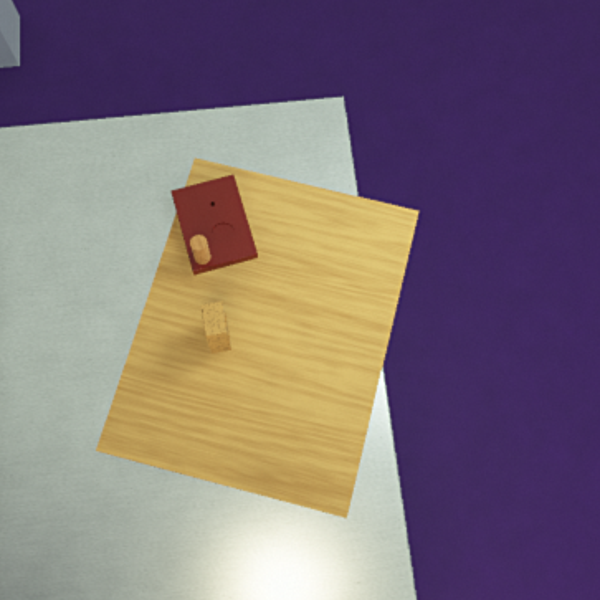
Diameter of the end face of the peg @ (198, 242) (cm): 2.1
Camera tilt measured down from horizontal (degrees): 71
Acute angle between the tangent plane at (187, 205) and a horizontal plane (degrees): 0
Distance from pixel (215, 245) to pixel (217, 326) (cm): 14.7
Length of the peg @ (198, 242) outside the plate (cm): 4.7
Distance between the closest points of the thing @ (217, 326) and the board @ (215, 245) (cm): 7.0
